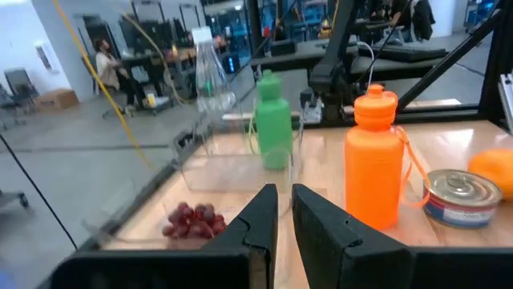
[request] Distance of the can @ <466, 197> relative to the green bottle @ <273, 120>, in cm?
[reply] Estimated: 31.3 cm.
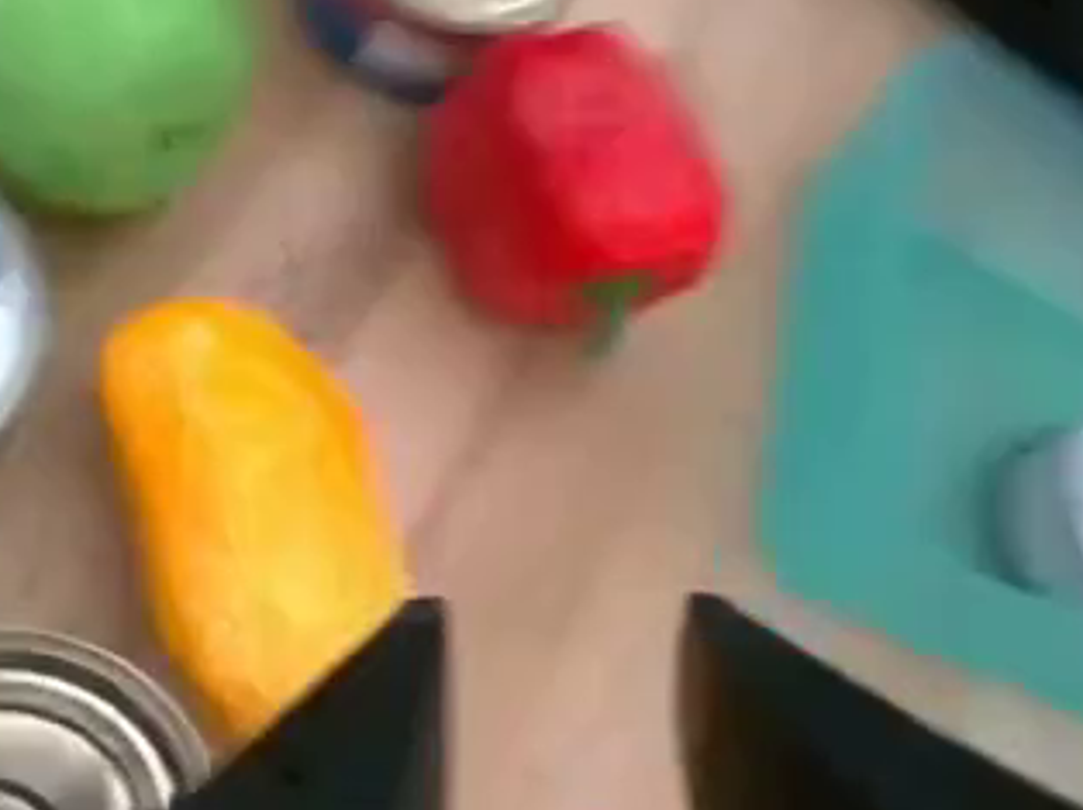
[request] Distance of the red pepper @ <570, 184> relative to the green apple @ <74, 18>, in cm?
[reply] Estimated: 12.2 cm.
